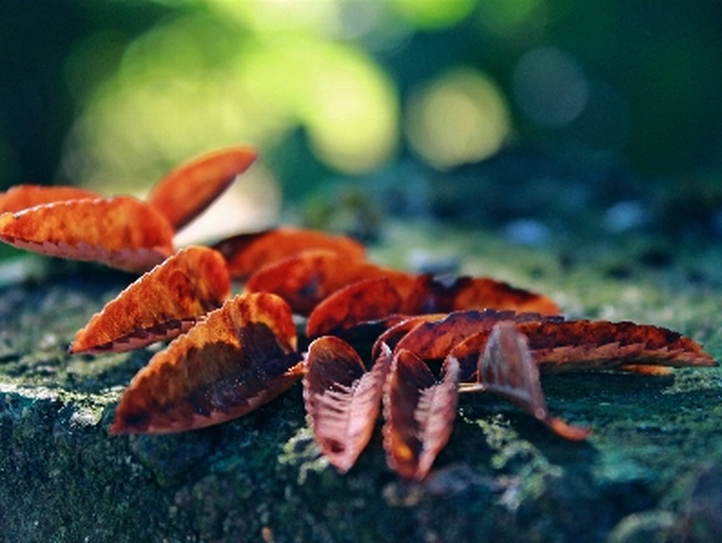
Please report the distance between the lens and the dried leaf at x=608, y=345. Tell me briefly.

The dried leaf at x=608, y=345 appears at a camera distance of 23 centimetres.

